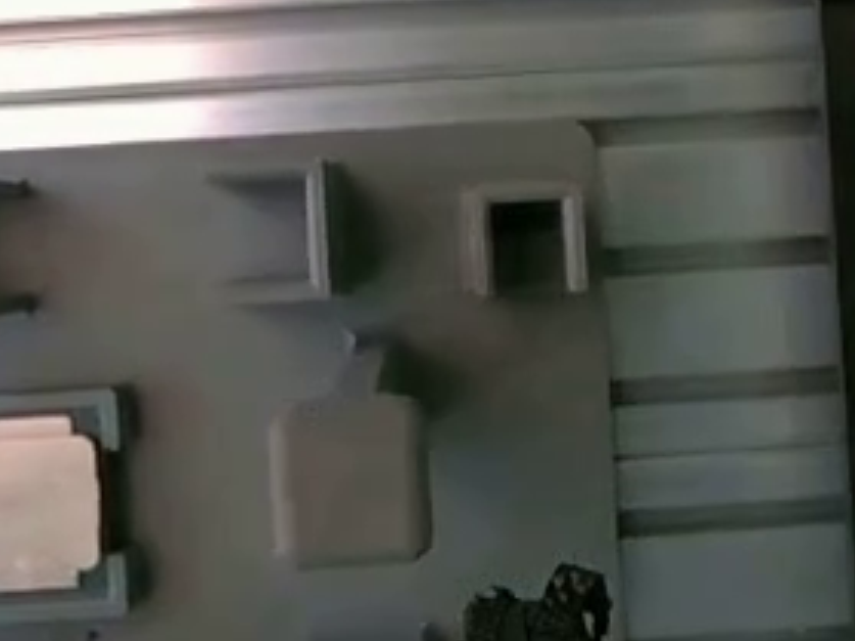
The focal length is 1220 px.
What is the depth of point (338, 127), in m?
0.371
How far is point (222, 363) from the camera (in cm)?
36.2
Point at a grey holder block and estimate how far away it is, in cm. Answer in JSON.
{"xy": [525, 234], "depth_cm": 35.2}
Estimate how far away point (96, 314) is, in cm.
36.1
